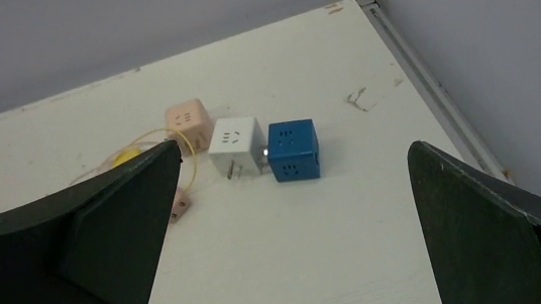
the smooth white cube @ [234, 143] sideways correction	left 80mm
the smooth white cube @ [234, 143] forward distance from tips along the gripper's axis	211mm
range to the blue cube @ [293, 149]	498mm
